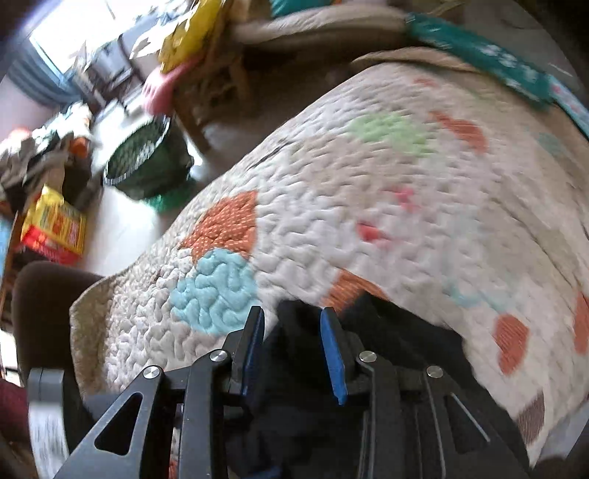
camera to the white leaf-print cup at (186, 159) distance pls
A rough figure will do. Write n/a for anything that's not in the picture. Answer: n/a
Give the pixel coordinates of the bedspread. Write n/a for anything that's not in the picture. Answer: (368, 206)
